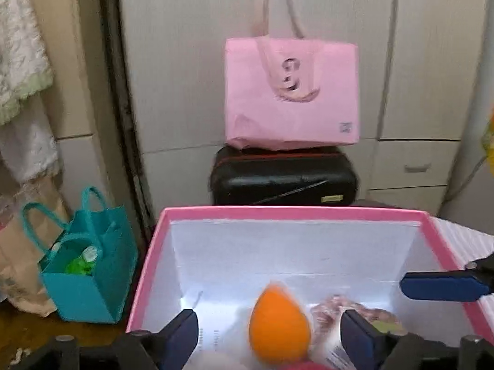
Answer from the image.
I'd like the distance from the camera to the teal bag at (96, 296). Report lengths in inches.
30.0

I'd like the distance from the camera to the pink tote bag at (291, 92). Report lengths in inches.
29.4

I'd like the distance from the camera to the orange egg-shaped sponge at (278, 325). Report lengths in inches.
8.3

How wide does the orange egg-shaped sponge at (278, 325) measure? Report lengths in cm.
3.8

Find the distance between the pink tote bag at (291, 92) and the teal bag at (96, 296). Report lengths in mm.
674

